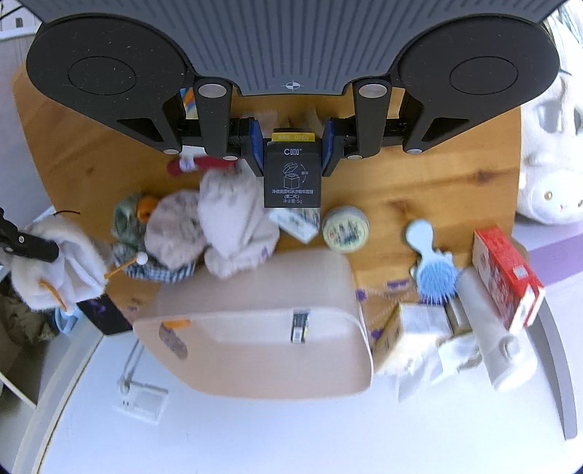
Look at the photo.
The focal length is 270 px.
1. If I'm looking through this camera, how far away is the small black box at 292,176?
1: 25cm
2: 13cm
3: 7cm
2
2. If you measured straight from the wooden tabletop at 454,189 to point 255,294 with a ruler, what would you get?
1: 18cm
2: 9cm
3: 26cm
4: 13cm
3
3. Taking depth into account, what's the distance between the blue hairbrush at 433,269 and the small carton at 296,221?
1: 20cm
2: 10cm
1
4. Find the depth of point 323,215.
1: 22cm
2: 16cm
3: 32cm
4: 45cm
3
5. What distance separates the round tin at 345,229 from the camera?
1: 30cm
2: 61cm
1
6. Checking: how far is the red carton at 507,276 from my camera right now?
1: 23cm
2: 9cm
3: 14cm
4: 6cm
1
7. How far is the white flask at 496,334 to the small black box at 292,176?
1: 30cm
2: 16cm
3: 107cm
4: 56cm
1
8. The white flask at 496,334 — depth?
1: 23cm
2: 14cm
1
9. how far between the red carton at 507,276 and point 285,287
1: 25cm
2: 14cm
1
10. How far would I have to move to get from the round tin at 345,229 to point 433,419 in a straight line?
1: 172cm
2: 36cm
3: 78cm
2
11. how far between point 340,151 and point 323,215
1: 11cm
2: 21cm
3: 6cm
2
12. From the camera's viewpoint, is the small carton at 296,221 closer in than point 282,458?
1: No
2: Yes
2
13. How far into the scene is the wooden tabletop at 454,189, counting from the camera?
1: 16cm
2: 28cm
2
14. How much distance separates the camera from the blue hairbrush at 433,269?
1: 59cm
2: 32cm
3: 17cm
2
